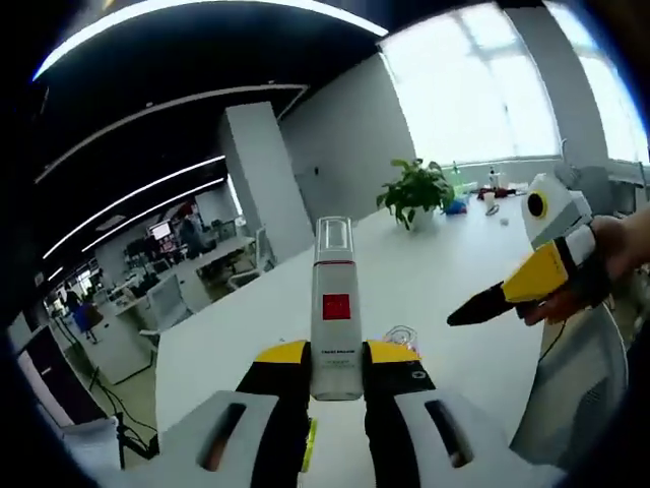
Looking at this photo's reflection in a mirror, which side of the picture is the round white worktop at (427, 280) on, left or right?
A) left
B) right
A
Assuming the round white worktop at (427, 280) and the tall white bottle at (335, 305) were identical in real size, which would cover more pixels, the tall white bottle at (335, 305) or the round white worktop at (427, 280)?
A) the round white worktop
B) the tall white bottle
B
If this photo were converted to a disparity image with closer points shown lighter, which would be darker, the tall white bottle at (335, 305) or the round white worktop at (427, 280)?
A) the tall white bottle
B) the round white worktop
B
